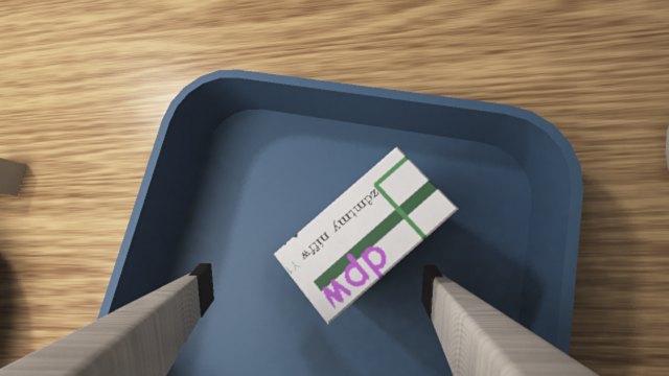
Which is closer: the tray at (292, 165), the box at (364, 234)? The box
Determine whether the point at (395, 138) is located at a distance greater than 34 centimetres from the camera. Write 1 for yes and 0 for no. 0
